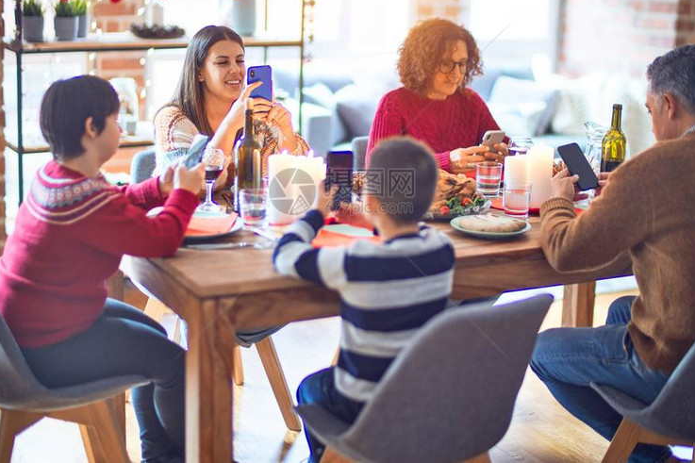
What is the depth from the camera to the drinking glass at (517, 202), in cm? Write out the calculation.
Edges: (524, 184), (524, 218)
Physical size parallel to the image plane ~ 8.6 cm
Size in pixels = 218 - 184 = 34 px
Focal length ~ 1010 px
Distance = focal length * physical size / size in pixels = 1010 * 8.6 / 34 = 255.5 cm
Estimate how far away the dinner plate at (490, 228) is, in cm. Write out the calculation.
Edges: (450, 223), (529, 229)
Physical size parallel to the image plane ~ 17.9 cm
Size in pixels = sqrt((529 - 450)**2 + (229 - 223)**2) = 79 px
Distance = focal length * physical size / size in pixels = 1010 * 17.9 / 79 = 228.8 cm
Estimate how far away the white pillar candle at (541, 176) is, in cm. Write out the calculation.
Edges: (539, 144), (539, 209)
Physical size parallel to the image plane ~ 16.5 cm
Size in pixels = 209 - 144 = 65 px
Distance = focal length * physical size / size in pixels = 1010 * 16.5 / 65 = 256.4 cm
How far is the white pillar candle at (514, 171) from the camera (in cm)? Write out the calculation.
Edges: (517, 154), (517, 189)
Physical size parallel to the image plane ~ 8.6 cm
Size in pixels = 189 - 154 = 35 px
Distance = focal length * physical size / size in pixels = 1010 * 8.6 / 35 = 248.2 cm
